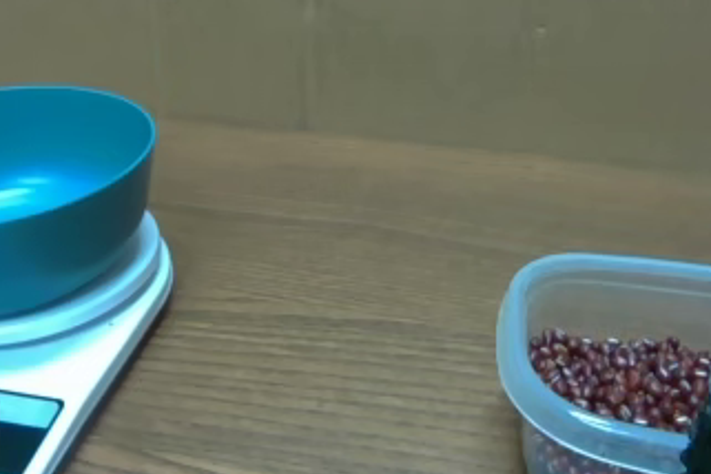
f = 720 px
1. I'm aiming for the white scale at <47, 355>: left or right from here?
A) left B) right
A
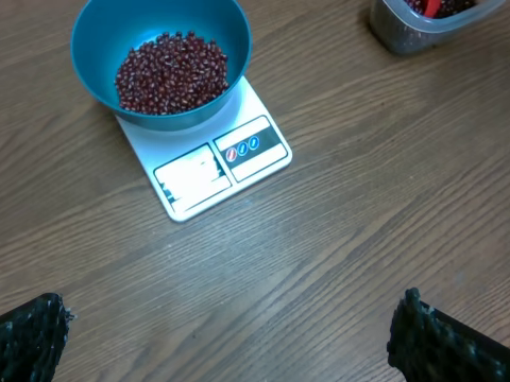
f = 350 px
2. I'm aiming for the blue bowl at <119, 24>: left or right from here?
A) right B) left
B
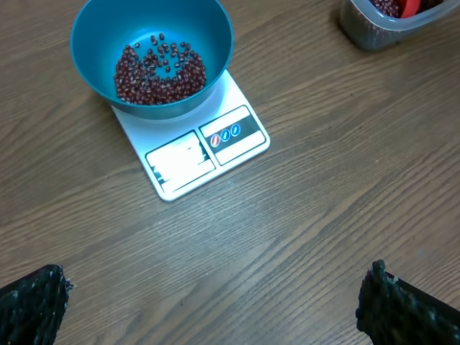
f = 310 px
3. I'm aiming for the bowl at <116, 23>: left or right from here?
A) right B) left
B
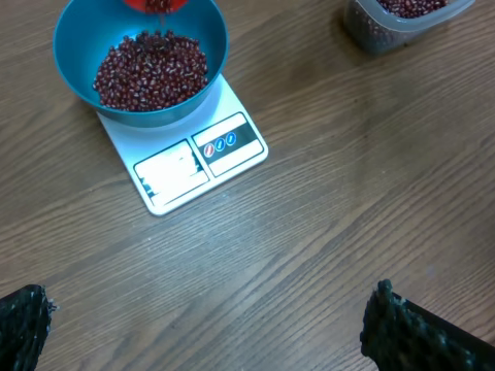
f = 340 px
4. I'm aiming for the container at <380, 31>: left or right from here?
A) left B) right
B
